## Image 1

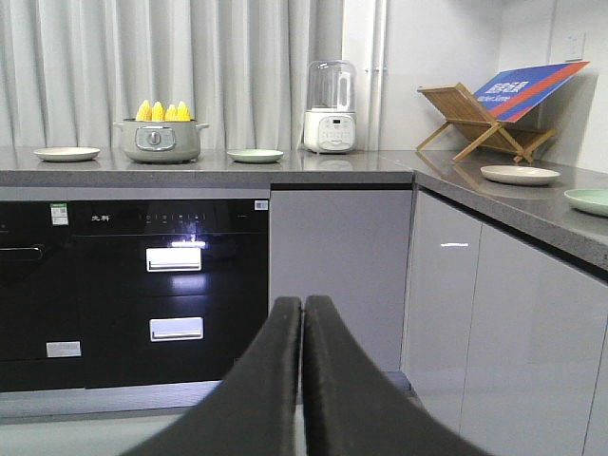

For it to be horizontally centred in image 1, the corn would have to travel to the right.
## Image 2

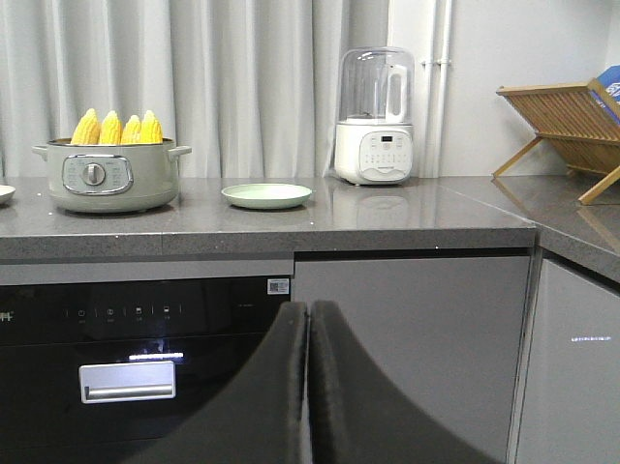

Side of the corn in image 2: left.
